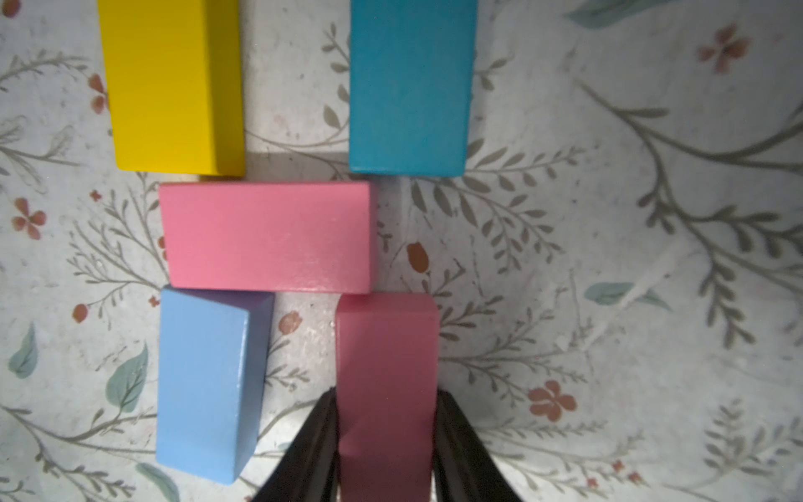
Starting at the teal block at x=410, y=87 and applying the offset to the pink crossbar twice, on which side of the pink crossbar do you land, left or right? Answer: left
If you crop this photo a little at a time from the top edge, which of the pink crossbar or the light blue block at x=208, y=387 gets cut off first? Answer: the pink crossbar
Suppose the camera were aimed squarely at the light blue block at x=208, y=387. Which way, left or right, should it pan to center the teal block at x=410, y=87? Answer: right
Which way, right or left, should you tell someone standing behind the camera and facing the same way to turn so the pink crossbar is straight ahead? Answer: left
